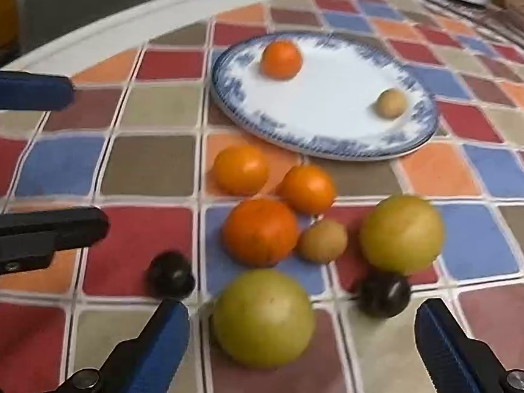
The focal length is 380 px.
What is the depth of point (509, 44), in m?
0.604
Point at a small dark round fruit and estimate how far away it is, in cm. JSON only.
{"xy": [169, 277], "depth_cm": 18.5}
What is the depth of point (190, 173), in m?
0.263
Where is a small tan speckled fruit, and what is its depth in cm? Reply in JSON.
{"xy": [389, 106], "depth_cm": 32.5}
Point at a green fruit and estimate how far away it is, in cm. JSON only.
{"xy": [264, 321], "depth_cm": 15.9}
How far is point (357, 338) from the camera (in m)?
0.200
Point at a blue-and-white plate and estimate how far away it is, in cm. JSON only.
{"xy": [321, 111], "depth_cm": 33.1}
